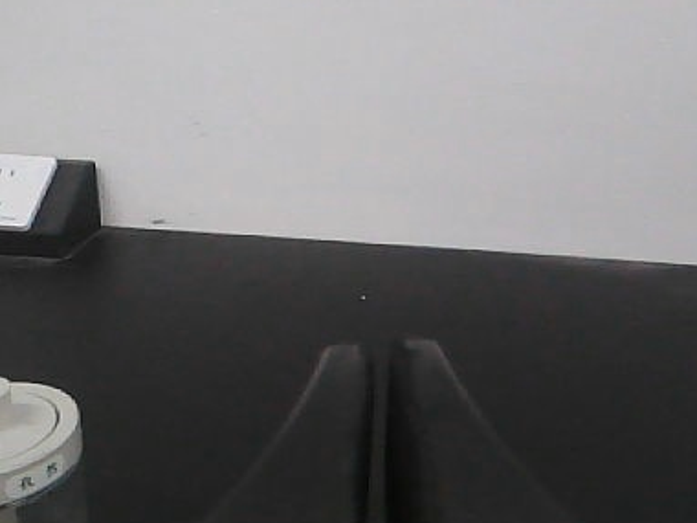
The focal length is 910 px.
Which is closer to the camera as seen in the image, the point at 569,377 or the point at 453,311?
the point at 569,377

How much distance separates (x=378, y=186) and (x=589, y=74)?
22.2cm

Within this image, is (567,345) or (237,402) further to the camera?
(567,345)

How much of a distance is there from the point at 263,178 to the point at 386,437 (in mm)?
789

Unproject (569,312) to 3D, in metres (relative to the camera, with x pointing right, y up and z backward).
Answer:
(0.182, -0.042, -0.752)

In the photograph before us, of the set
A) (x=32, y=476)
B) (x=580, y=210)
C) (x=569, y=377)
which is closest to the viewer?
(x=32, y=476)

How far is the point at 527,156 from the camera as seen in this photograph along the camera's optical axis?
0.843 m

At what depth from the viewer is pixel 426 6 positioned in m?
0.795

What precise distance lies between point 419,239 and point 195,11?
30.0cm

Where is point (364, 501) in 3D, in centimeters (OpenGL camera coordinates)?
(0.1, -2.2, -8.5)

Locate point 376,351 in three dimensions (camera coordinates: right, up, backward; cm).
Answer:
(2.2, -6.7, -69.1)

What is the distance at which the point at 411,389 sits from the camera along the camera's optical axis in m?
0.106

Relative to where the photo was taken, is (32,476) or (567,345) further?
(567,345)

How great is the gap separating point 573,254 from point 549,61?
19.0 cm

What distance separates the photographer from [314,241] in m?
0.889

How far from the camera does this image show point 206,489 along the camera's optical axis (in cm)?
53.1

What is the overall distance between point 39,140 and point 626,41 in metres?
0.562

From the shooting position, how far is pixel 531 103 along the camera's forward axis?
82.1 centimetres

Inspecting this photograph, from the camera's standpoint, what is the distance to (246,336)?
0.702 m

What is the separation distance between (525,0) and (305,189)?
27.3 cm

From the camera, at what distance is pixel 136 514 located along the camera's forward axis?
510mm

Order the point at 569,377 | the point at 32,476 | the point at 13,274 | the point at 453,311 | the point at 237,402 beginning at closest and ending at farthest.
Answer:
the point at 32,476 < the point at 237,402 < the point at 569,377 < the point at 453,311 < the point at 13,274

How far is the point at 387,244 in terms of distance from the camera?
0.883 meters
